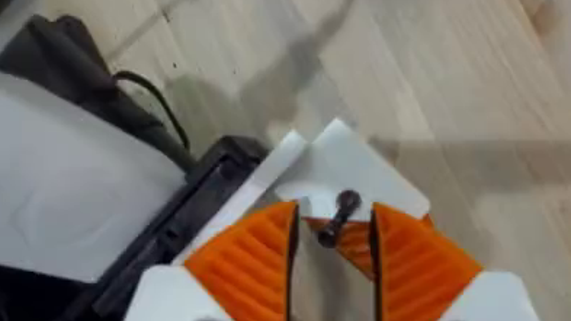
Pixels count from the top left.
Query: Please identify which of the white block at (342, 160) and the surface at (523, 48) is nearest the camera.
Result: the white block at (342, 160)
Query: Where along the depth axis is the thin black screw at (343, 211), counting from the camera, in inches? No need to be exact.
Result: 8 in
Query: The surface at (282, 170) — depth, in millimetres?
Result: 203 mm
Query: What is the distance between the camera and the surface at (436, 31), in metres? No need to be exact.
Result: 0.36 m
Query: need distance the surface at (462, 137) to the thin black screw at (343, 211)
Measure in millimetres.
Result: 187 mm
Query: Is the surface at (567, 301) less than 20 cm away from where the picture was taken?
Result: no
